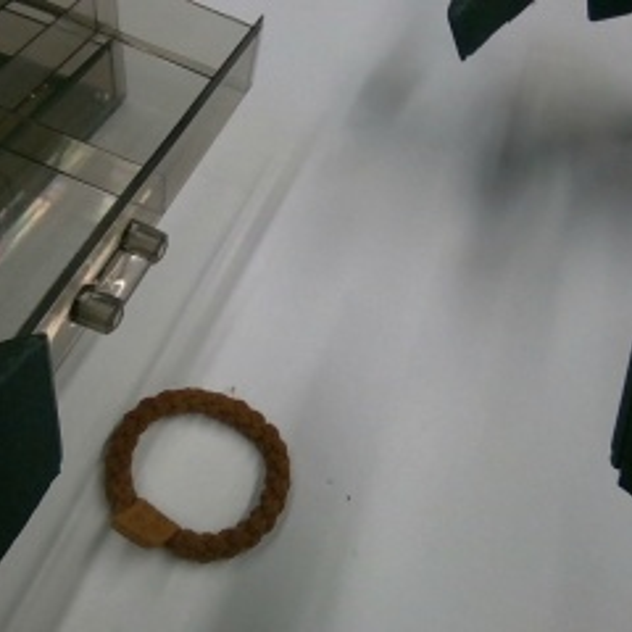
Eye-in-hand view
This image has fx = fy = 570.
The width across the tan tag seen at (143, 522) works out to 1.4 centimetres.
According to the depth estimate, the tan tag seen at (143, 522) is 15.9 centimetres from the camera.
